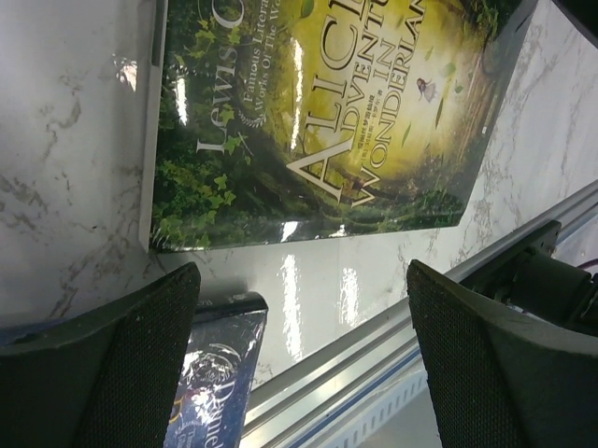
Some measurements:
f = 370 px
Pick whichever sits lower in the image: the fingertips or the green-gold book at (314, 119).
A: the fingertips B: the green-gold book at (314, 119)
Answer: A
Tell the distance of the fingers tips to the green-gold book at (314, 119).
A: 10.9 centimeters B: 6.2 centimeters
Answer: B
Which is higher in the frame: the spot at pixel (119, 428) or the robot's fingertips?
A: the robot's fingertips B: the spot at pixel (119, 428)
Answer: A
